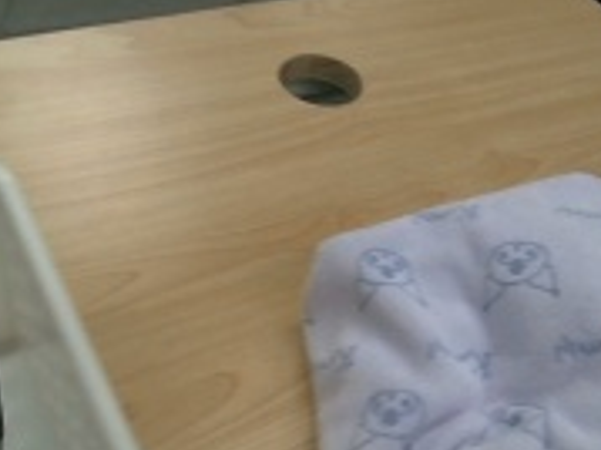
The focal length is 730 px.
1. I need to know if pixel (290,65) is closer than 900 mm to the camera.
Yep.
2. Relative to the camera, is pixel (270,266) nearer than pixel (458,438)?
Nope.
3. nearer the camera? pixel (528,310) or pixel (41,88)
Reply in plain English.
Pixel (528,310), by the look of it.
